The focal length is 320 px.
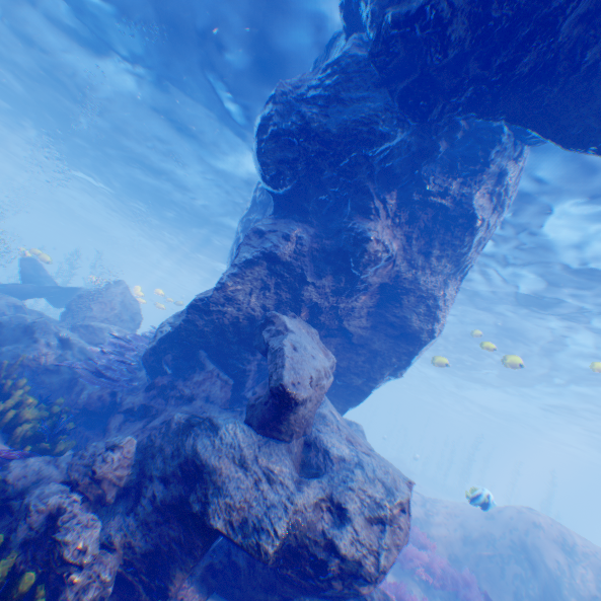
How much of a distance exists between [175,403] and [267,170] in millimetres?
5713

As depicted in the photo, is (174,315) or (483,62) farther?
(174,315)

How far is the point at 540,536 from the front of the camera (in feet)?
39.2

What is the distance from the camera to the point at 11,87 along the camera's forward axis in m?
19.2

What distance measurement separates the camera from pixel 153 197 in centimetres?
2579

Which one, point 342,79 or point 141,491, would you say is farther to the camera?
point 342,79

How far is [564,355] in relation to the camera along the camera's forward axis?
20530 mm

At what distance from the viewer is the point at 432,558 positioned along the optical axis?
1067cm

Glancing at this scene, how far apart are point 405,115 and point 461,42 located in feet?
5.22

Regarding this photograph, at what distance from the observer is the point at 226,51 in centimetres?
1061

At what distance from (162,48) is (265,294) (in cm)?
1036

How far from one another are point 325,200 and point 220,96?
25.5 ft

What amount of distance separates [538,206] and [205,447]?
12472 mm

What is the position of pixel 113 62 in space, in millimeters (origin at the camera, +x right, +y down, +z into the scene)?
(-7656, -9736, 13441)

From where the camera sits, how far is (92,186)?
98.7 feet

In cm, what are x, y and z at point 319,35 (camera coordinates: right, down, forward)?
(53, -722, 888)

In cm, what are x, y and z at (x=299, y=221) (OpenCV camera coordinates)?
(-2, -201, 826)

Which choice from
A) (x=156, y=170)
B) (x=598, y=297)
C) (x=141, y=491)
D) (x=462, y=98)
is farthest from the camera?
(x=156, y=170)

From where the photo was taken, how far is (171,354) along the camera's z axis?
332 inches

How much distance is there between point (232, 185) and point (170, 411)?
1473 centimetres

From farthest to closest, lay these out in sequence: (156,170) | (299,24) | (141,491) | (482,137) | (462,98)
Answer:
1. (156,170)
2. (299,24)
3. (482,137)
4. (462,98)
5. (141,491)

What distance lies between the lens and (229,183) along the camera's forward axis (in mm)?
18621

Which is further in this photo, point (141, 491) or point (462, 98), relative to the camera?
point (462, 98)
